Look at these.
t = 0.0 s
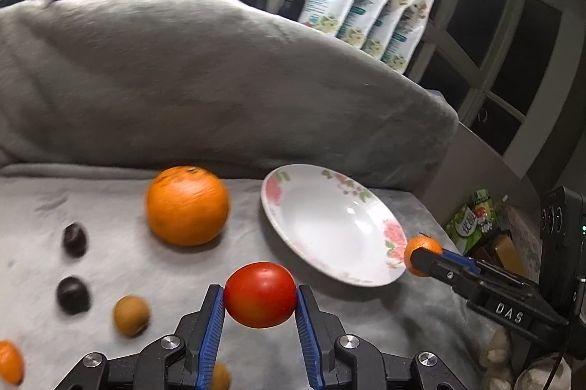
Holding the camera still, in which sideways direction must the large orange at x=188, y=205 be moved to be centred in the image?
right
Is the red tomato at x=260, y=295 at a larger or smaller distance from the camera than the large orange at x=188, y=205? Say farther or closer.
closer
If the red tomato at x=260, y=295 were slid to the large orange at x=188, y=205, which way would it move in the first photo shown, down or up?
up
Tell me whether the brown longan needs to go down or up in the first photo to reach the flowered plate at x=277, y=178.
up
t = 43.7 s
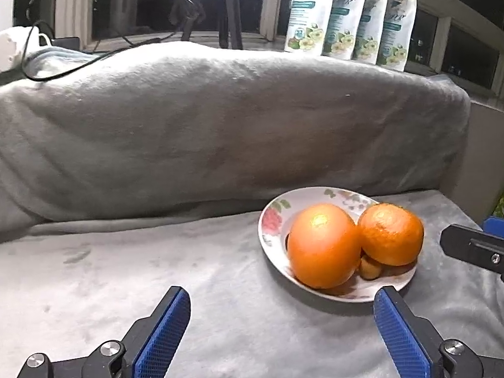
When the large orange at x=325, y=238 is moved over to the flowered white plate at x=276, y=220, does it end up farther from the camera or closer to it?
farther
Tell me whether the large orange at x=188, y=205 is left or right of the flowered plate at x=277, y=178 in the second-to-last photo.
left
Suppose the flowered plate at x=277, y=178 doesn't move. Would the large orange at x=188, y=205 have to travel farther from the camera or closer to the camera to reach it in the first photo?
farther
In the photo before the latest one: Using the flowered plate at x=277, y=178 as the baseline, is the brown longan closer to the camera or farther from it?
closer
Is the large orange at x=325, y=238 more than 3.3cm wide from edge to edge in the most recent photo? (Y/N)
Y
